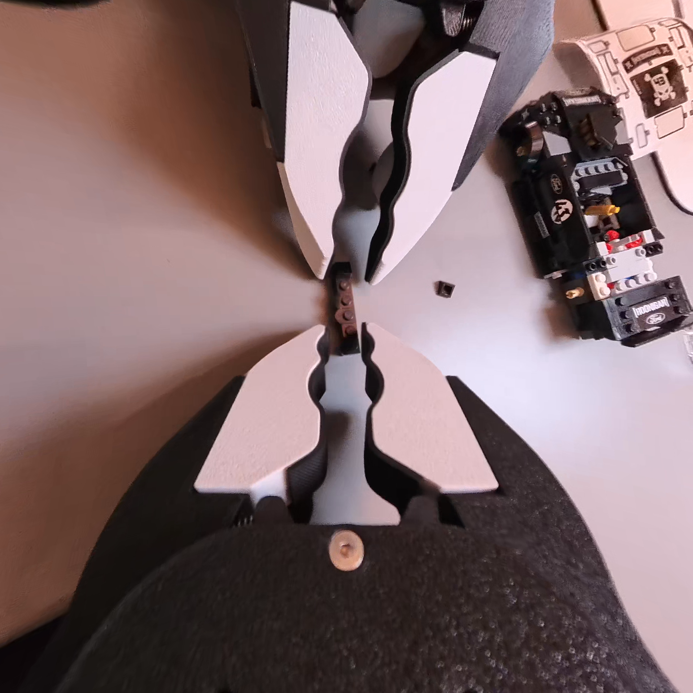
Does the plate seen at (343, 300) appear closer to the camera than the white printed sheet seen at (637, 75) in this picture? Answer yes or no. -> yes
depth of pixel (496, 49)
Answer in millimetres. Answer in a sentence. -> Pixel (496, 49) lies at roughly 95 millimetres from the camera.
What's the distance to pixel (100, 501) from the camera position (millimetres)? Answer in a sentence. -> Along the camera's viewing axis, pixel (100, 501) is 128 millimetres out.
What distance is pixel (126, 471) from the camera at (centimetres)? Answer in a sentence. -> Seen from the camera, pixel (126, 471) lies at a depth of 13 centimetres.
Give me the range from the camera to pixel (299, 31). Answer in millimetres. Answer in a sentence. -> Looking through the camera, pixel (299, 31) is about 87 millimetres away.
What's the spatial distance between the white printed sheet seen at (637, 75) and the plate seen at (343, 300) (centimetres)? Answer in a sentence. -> Measured point to point, the white printed sheet seen at (637, 75) and the plate seen at (343, 300) are 28 centimetres apart.
